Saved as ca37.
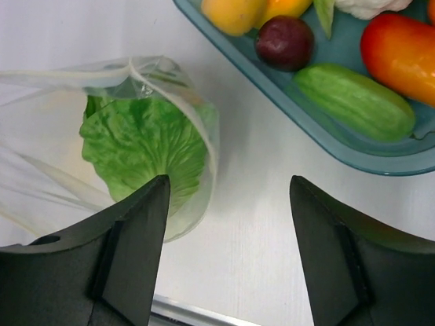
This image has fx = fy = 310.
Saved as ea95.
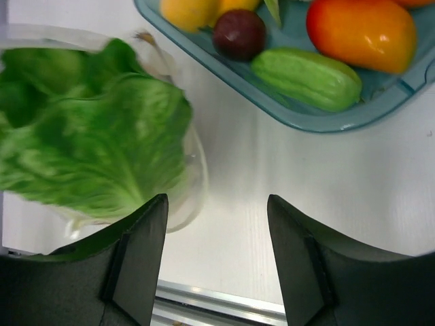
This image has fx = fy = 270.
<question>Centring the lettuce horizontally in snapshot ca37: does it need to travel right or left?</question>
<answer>right</answer>
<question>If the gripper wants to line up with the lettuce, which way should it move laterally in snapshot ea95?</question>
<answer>left</answer>
